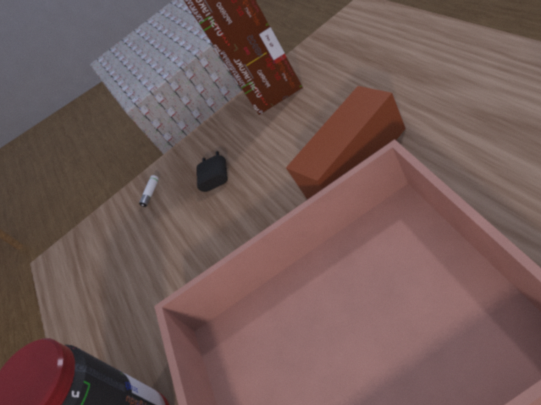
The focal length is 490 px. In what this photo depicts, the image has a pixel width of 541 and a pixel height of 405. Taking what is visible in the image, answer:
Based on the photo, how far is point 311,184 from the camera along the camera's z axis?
0.454m

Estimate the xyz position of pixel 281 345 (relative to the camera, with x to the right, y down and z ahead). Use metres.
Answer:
(0.009, 0.117, 0.402)

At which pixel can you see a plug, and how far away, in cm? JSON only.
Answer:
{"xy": [212, 172], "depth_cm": 56.9}

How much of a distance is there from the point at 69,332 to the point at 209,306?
194mm

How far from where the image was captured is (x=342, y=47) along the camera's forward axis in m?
0.640

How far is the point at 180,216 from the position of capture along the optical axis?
577 mm

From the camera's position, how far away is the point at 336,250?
43.5 centimetres

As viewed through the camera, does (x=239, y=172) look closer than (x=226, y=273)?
No

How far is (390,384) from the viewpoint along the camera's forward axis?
34.0 cm

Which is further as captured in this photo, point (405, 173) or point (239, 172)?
point (239, 172)

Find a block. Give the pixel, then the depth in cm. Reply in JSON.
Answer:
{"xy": [347, 139], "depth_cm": 45.0}

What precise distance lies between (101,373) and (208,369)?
96 millimetres

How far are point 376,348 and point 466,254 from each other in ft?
0.332

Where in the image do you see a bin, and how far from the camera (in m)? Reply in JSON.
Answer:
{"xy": [383, 308], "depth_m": 0.379}

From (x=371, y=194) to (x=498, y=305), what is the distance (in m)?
0.144

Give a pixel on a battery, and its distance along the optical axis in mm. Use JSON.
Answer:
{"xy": [148, 191], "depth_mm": 625}

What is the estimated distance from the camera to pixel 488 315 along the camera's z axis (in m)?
0.336

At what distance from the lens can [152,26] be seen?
5.841 ft

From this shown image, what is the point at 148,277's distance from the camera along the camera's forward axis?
53.7cm

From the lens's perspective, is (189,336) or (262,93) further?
(262,93)

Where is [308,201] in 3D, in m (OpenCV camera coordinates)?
(0.033, -0.001, 0.419)
